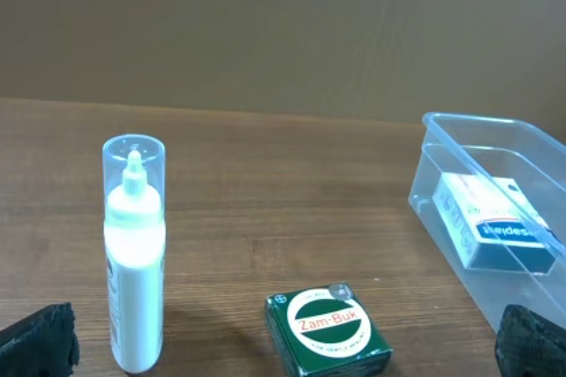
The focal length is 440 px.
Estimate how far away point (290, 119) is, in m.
0.623
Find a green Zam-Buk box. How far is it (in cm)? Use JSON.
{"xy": [334, 352], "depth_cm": 26.7}
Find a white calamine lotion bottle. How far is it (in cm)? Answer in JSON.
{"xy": [134, 152], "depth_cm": 20.6}
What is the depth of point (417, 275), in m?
0.377
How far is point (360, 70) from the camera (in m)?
0.626
